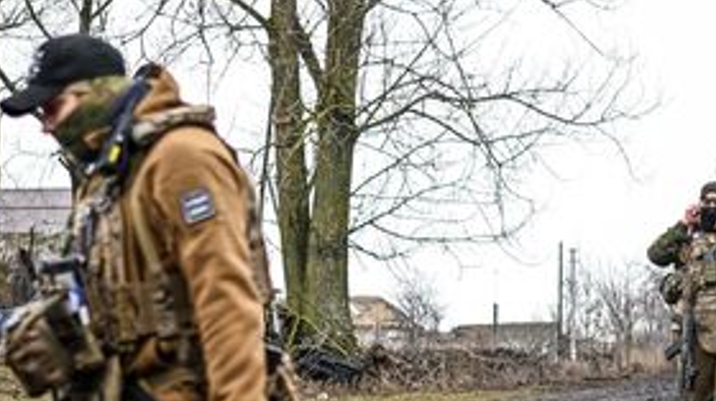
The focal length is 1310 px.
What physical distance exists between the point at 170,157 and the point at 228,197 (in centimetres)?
18

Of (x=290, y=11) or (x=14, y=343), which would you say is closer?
(x=14, y=343)

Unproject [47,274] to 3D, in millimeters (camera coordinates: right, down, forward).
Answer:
(-803, 192, 3385)

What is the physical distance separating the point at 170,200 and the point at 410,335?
81.8ft

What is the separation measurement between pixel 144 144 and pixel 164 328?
479 mm

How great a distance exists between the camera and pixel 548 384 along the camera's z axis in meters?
25.3

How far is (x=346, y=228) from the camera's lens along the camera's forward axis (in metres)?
21.4

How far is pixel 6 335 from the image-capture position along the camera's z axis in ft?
10.9

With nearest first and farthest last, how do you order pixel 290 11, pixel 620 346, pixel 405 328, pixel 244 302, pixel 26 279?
1. pixel 244 302
2. pixel 26 279
3. pixel 290 11
4. pixel 405 328
5. pixel 620 346

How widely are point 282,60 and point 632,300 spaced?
33.1m

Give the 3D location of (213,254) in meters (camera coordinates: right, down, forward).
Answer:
(-0.35, 0.13, 3.19)

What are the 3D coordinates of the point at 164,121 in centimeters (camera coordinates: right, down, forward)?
(-50, -20, 337)

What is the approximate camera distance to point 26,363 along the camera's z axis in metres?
3.26

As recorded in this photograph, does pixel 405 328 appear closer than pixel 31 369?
No

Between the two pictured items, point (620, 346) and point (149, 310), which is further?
point (620, 346)

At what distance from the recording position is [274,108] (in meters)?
17.9

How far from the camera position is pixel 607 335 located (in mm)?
46040

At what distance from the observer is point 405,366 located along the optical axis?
23377mm

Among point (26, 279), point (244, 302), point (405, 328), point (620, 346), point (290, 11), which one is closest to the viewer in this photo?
point (244, 302)

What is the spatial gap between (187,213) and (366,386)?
18.9m

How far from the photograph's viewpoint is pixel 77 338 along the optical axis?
3.25 m

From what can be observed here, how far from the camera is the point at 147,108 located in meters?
3.45

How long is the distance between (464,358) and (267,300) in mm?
22132
